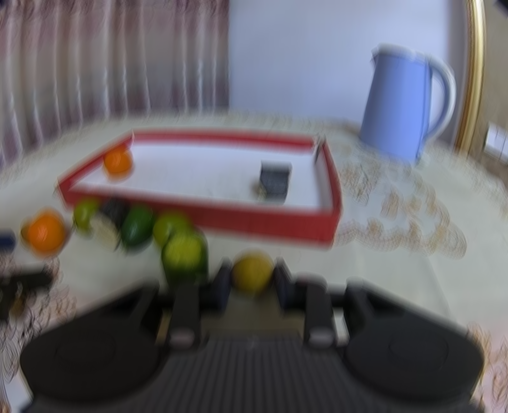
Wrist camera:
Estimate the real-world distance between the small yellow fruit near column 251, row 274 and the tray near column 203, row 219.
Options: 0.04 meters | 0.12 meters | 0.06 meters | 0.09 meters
0.09 meters
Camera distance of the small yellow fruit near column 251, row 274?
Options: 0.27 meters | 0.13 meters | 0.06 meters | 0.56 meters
0.13 meters
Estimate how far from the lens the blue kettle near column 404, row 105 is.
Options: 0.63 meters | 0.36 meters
0.36 meters
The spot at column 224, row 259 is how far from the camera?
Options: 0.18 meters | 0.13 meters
0.18 meters
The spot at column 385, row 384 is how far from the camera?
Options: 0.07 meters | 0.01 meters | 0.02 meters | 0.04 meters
0.04 meters
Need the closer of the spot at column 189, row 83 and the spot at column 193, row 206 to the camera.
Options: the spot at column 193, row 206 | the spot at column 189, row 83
the spot at column 193, row 206
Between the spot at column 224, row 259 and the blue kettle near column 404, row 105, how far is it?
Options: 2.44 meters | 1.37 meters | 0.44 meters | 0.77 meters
0.44 meters
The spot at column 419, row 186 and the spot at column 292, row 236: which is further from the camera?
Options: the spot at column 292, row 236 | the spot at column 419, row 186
the spot at column 419, row 186
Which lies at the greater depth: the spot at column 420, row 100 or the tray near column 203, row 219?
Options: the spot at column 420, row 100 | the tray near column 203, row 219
the spot at column 420, row 100
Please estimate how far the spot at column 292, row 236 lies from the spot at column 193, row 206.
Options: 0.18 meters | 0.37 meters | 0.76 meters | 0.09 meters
0.09 meters
